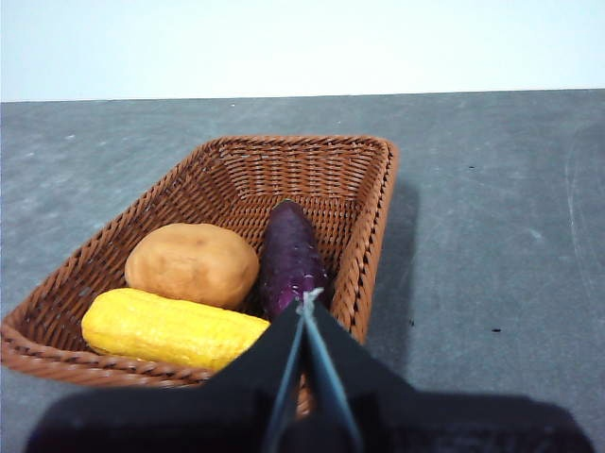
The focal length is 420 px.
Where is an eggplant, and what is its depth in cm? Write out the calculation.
Pixel: (293, 269)
Edge pixels: (261, 263), (318, 250)
Size in the image = sqrt((318 - 261)^2 + (263 - 250)^2) = 58 px
Real size: about 3.9 cm
Distance from the camera = focal length * real size / size in the image = 420 * 3.9 / 58 = 28.2 cm
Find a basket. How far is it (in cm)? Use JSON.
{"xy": [228, 184], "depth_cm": 42.5}
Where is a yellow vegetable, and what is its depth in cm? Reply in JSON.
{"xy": [130, 323], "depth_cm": 23.5}
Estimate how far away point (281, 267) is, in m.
0.264
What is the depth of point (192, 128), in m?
0.654
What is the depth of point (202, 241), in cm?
26.3
